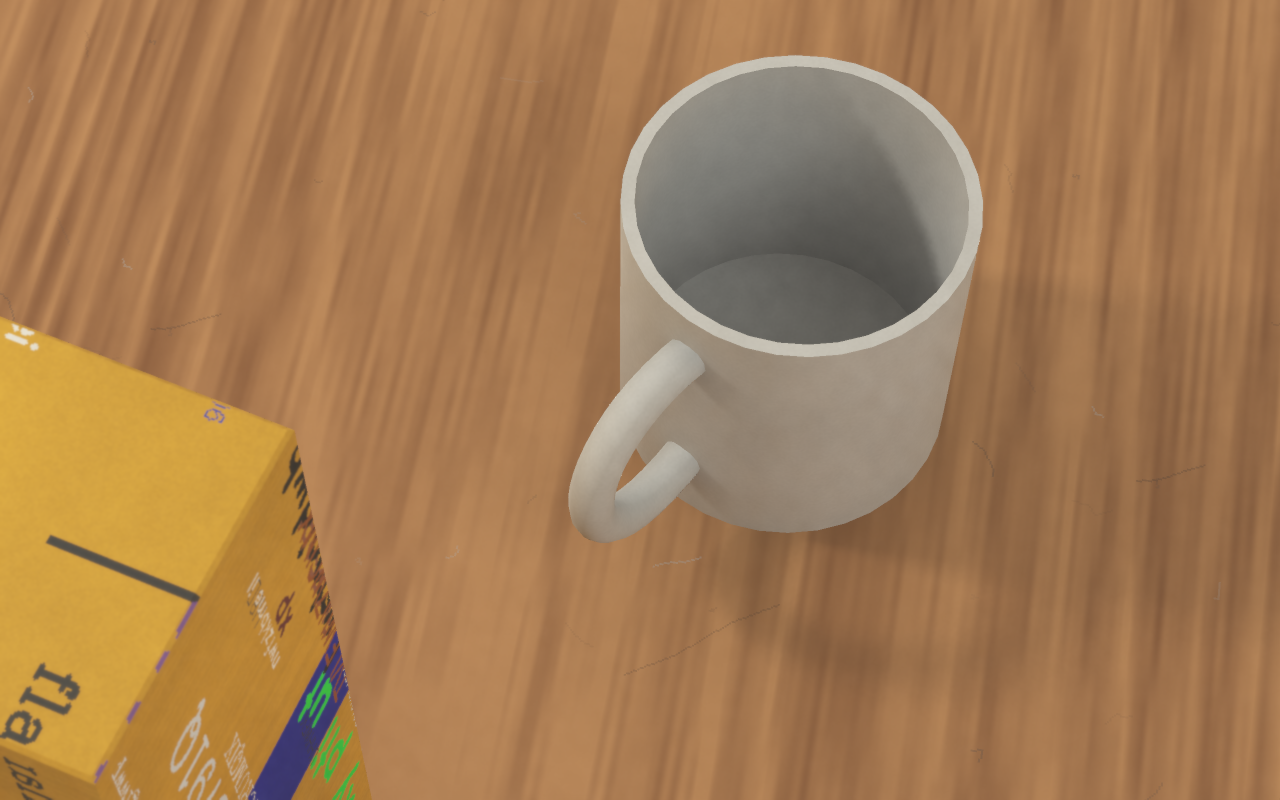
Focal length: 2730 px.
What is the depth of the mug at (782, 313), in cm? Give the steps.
Real size ≈ 11.0 cm
Opposite edges: (746, 527), (827, 58)
Size in the image = √((827 - 746)² + (527 - 58)²) = 476 px
Distance from the camera = focal length × real size / size in the image = 2730 × 11.0 / 476 = 63.1 cm
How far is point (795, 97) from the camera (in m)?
0.61
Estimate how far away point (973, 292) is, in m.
0.67
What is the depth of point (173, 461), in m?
0.41
